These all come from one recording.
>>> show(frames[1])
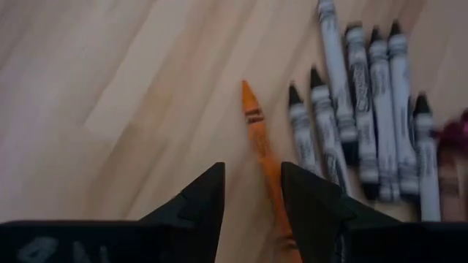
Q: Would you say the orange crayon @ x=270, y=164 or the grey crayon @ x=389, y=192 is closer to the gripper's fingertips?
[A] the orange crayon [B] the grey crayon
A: [A] the orange crayon
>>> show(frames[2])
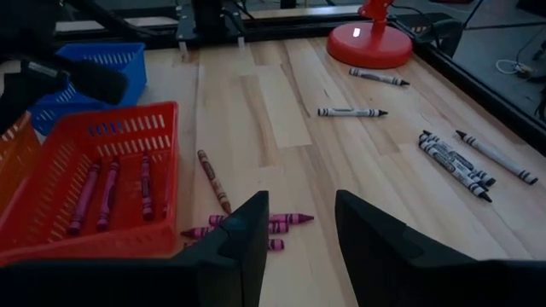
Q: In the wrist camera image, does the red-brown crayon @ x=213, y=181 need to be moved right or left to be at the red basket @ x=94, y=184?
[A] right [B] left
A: [B] left
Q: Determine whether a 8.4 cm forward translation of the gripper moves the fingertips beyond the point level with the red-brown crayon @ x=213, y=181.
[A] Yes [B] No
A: [B] No
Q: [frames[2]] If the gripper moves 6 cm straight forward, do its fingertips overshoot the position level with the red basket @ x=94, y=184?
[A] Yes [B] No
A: [B] No
